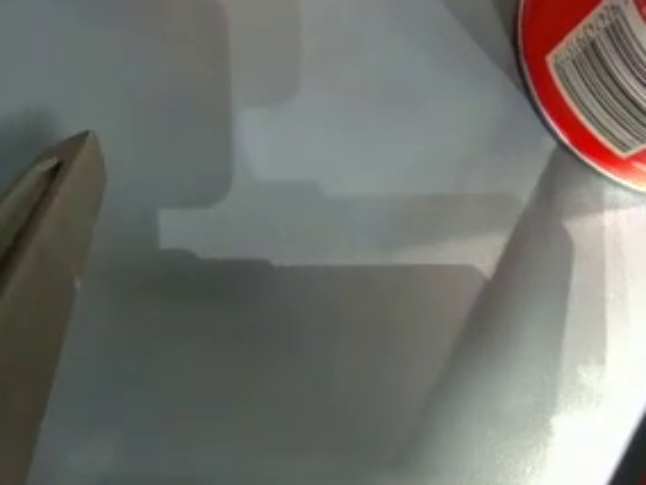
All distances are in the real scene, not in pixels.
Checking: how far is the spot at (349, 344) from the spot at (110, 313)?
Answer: Close to 1.8 in.
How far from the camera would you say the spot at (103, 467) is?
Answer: Somewhere near 5.5 in.
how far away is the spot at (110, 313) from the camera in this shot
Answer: 5.7 in from the camera.
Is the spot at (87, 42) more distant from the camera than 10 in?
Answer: Nope
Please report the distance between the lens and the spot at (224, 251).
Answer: Looks like 5.8 in.
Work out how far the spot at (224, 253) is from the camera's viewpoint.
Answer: I'd estimate 5.8 in.
